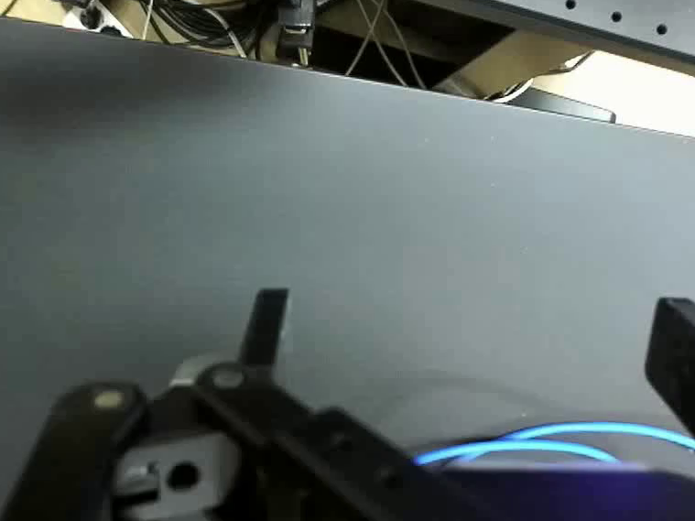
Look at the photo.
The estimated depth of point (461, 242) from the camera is 17.3in.
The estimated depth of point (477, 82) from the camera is 38.4in.
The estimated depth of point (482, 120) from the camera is 17.0in.
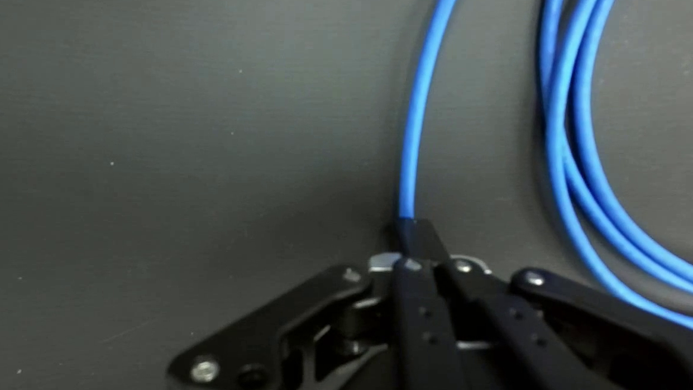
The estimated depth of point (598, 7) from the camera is 6.1in.
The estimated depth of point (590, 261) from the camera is 6.8in.
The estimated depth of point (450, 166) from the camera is 6.9in.
